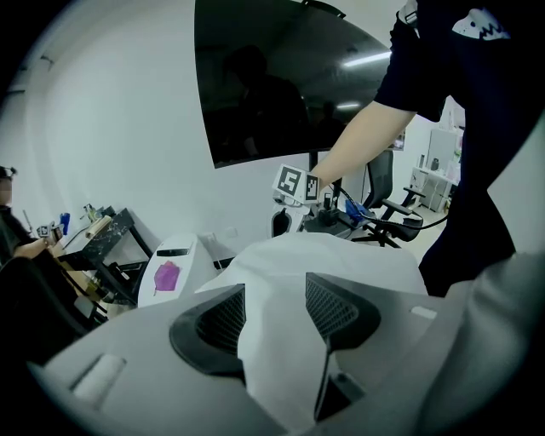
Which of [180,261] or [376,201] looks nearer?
[180,261]

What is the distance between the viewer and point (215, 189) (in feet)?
2.77

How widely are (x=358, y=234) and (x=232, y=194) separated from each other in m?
1.41

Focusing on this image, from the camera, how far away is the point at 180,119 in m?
0.56

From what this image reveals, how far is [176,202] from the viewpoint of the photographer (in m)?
0.80

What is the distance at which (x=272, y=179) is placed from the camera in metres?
0.93

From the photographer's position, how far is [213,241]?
1.03m

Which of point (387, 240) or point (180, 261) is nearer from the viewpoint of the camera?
point (180, 261)

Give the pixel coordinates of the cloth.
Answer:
(281, 340)

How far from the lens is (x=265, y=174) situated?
902 millimetres

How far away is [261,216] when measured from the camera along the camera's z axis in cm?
105.3

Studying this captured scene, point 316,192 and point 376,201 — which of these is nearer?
point 316,192

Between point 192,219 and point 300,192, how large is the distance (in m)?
0.94

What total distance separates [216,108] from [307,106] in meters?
0.31

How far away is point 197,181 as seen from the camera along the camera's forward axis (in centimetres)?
78.1

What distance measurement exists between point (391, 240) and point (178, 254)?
1.88 m

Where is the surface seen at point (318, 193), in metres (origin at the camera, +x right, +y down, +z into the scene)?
(0.105, -0.049, 0.287)

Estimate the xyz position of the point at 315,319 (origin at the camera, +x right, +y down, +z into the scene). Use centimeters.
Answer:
(3.0, 7.7, 7.5)
